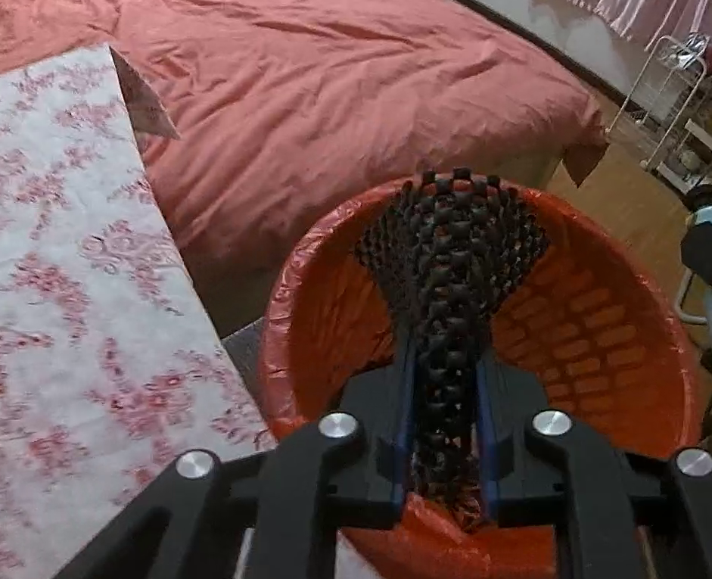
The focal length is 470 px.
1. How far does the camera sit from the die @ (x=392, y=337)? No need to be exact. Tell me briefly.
I can't see the die here.
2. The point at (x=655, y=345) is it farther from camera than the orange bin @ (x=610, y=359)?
No
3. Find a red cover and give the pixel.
(x=298, y=32)
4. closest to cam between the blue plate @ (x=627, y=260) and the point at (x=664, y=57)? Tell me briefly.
I can't spot any blue plate.
